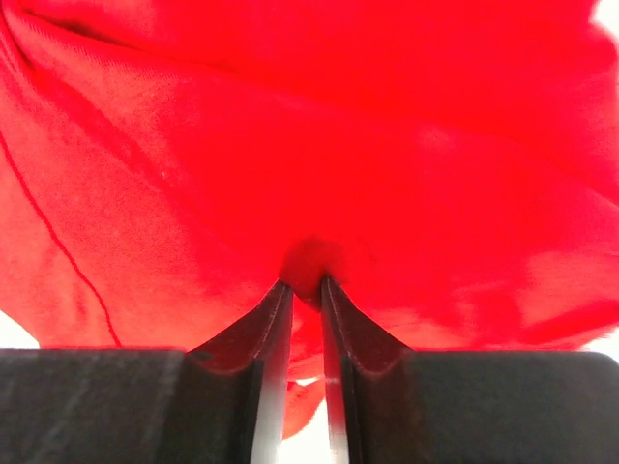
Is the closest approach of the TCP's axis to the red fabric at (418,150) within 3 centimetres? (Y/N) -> N.
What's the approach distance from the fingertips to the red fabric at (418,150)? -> ~2.3 centimetres.
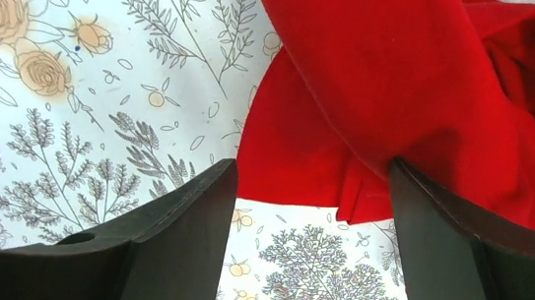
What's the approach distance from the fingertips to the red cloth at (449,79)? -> ~2.1 centimetres.
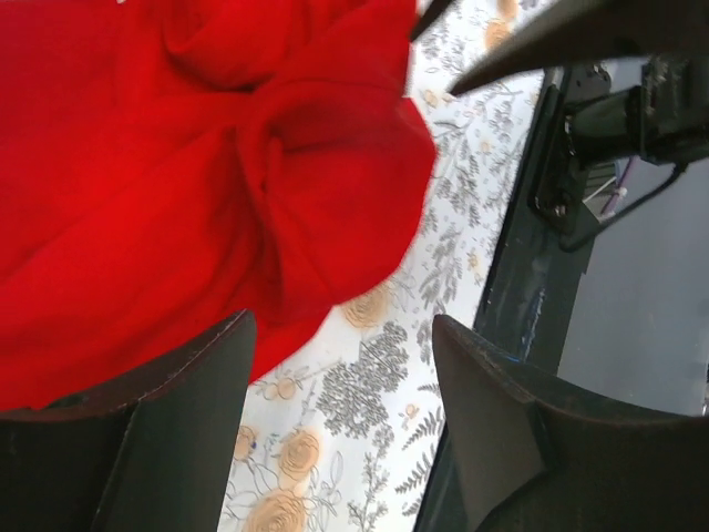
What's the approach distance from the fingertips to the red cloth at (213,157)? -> ~8.5 centimetres.
